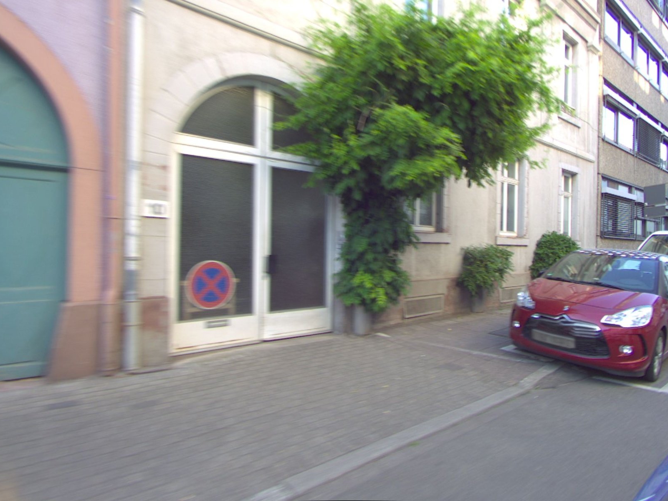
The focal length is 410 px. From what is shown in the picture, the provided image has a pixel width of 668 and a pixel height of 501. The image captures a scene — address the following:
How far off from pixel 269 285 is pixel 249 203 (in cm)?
113

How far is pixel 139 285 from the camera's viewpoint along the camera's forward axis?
461 cm

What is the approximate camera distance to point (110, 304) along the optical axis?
14.1 feet

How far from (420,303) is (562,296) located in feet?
9.06

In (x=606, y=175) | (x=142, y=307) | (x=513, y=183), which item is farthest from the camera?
(x=606, y=175)

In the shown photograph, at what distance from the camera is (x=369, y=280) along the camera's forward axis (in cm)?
599

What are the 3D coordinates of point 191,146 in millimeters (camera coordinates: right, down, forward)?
(-1759, -1236, 5181)

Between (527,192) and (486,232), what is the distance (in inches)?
82.6

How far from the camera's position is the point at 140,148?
4.58m

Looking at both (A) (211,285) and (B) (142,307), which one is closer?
(B) (142,307)

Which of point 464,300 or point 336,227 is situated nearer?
point 336,227

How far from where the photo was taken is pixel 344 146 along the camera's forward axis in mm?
4956

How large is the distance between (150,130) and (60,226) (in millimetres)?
1324

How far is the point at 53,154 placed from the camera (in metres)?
4.26

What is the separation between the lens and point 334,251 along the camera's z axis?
655 cm

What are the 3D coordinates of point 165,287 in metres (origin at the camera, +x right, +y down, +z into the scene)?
(-1.97, 0.42, 4.96)

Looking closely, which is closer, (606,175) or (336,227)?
(336,227)

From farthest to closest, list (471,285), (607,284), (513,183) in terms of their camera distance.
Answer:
(513,183), (471,285), (607,284)

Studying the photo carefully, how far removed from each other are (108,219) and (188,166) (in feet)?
3.75

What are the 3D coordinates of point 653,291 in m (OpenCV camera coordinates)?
(3.85, 0.47, 4.83)

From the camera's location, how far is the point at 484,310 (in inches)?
330

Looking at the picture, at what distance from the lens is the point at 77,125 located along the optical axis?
4215 mm

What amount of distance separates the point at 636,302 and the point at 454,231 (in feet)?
12.2
